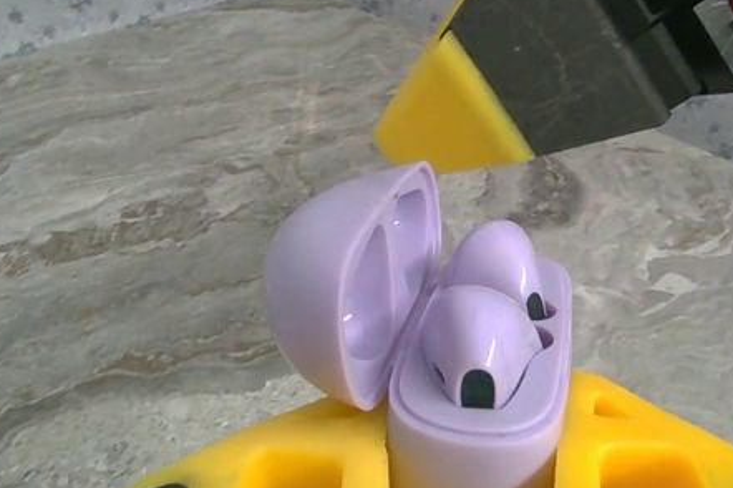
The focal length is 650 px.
| width (the pink earbud at (480, 341)) | 1.3 cm |
| d(the lilac charging case at (322, 294), the pink earbud at (480, 341)) | 1.7 cm |
| depth at the lilac charging case | 6.8 cm |
